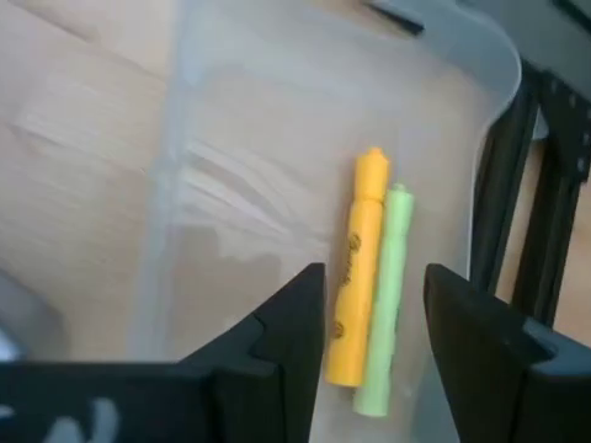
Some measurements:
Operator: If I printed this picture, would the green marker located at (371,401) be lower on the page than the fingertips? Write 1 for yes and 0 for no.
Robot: 1
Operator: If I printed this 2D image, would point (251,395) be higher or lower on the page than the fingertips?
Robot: lower
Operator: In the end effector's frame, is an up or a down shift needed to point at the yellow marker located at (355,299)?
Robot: down
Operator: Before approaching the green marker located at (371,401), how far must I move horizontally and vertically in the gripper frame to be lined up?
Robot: right by 0.5 centimetres, then down by 9.9 centimetres
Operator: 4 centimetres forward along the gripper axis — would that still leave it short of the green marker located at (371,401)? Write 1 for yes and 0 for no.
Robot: 1
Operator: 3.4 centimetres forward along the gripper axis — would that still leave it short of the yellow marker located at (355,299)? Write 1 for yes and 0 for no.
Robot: 1
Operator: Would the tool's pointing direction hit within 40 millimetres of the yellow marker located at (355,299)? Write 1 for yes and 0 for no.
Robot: 0
